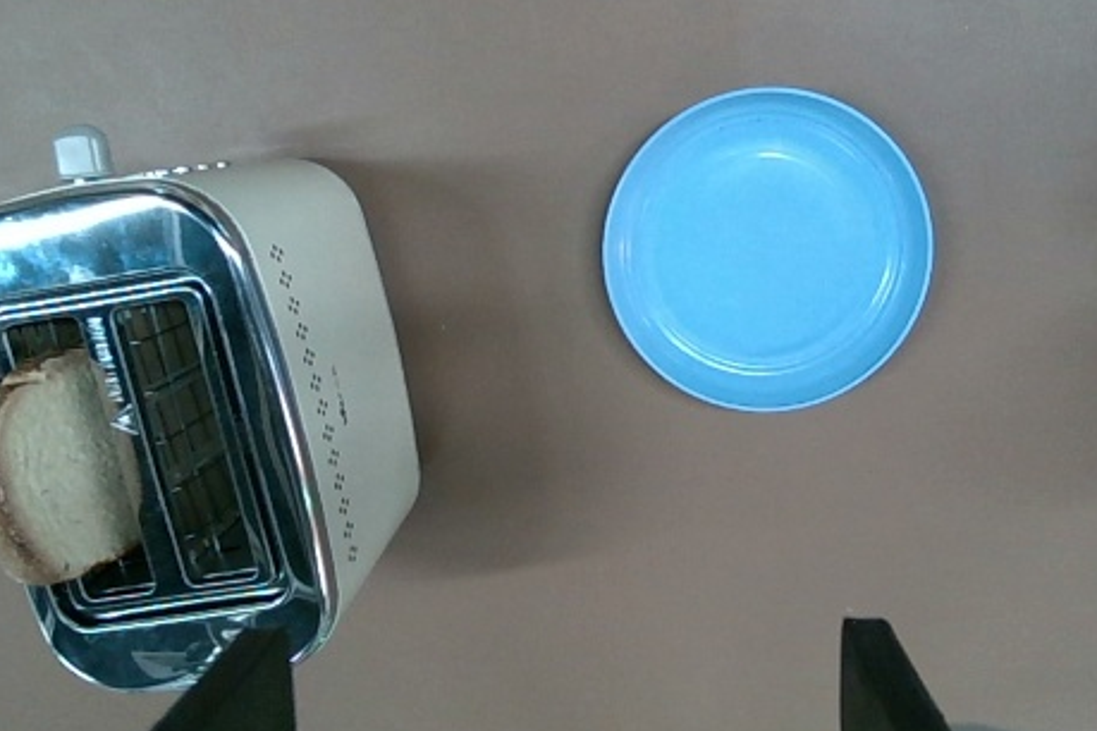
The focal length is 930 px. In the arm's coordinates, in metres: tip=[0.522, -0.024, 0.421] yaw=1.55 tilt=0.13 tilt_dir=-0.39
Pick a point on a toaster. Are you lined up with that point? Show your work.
Toaster: pixel (326, 352)
Going straight down, the gripper lands at: (648, 246)
Offset right in the image ≈ -0.161 m
Offset up in the image ≈ -0.032 m
Image right, in the arm's axes = (cos(yaw), sin(yaw)) = (cos(1.55), sin(1.55)) = (0.021, 1.000)
Image up, in the arm's axes = (-sin(yaw), cos(yaw)) = (-1.000, 0.021)
Move = offset right × image right + offset up × image up = -0.161 × (0.021, 1.000) + (-0.032) × (-1.000, 0.021) = (0.029, -0.162) m
Goal = tip + move = (0.522, -0.024) + (0.029, -0.162) = (0.551, -0.186) m
Length of the move = √(0.029² + (-0.162)²) = 0.165 m
Lined up (within 0.02 m)? 0.165 ≥ 0.02, so no
